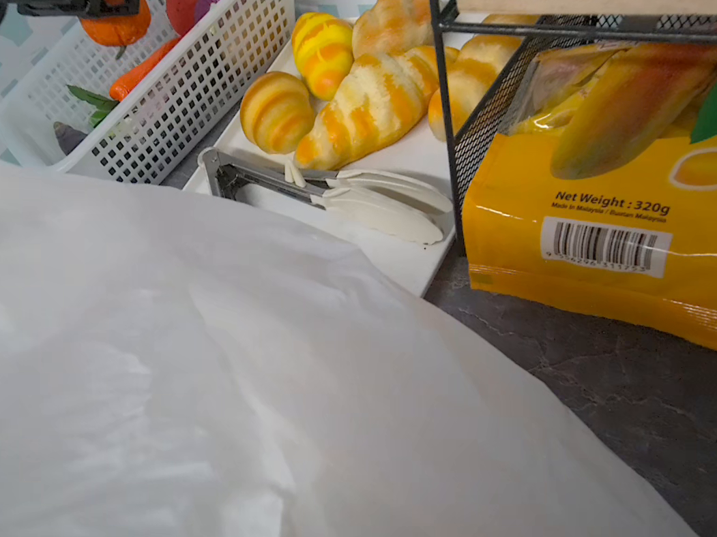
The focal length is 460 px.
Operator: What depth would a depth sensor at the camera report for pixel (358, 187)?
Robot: 0.35 m.
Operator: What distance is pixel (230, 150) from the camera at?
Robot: 0.47 m.
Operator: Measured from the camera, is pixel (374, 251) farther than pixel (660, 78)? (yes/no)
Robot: Yes.
